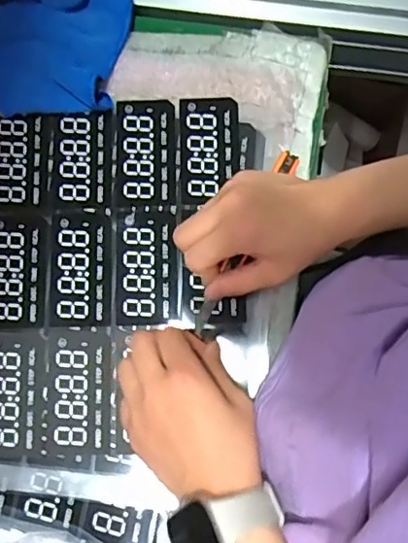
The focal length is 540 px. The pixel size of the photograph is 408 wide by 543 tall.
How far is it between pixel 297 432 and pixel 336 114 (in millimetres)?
930

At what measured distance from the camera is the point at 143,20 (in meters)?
0.472

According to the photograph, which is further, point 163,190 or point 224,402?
point 163,190

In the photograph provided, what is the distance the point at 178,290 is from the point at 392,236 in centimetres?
16.3

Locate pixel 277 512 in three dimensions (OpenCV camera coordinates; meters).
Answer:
(0.043, 0.142, 0.326)

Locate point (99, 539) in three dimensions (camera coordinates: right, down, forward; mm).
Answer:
(-76, 195, 400)

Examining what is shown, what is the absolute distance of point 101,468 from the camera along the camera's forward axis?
407mm

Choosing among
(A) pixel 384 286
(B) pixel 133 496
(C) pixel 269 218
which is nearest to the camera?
(A) pixel 384 286

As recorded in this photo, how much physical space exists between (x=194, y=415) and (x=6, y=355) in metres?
0.172

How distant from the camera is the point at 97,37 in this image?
0.449 meters

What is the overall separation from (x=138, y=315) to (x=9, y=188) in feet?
0.486

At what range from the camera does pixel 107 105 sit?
0.437 metres

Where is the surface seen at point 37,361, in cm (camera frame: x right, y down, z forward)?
(-12.8, 6.9, 41.9)

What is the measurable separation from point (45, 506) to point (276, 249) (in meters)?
0.257

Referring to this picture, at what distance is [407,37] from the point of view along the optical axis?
18.47 inches

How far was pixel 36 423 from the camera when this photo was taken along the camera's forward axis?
16.23 inches

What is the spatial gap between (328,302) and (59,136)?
25.6cm

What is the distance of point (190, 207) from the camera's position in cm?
43.4

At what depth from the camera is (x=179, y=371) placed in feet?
1.125

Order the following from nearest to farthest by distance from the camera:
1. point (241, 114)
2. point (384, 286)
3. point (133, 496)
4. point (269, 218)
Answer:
point (384, 286) → point (269, 218) → point (133, 496) → point (241, 114)

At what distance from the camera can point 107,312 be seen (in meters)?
0.424

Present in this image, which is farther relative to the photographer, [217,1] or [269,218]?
[217,1]
